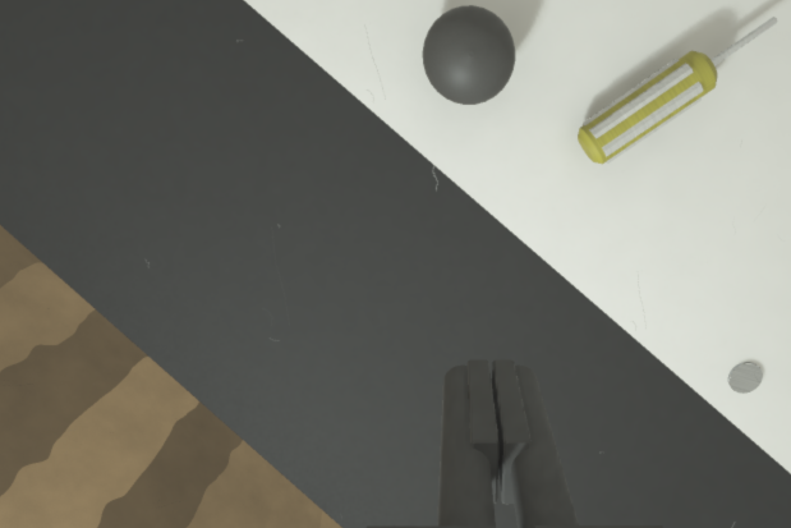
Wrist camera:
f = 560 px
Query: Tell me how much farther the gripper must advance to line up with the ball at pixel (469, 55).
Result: Moving straight along its axis, the tool tip reaches the level of the ball at pixel (469, 55) after 9.9 cm.
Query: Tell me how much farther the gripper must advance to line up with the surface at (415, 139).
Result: Moving straight along its axis, the tool tip reaches the level of the surface at (415, 139) after 13.9 cm.
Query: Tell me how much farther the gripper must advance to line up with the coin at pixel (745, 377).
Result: Moving straight along its axis, the tool tip reaches the level of the coin at pixel (745, 377) after 14.2 cm.
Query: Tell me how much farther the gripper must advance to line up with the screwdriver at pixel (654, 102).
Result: Moving straight along its axis, the tool tip reaches the level of the screwdriver at pixel (654, 102) after 12.0 cm.
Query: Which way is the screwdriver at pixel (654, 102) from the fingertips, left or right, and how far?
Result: The horizontal offset in the image from the tool tip to the screwdriver at pixel (654, 102) is 7.9 cm right.
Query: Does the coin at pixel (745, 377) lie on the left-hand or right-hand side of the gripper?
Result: To grasp the coin at pixel (745, 377), the jaws have to slide right.
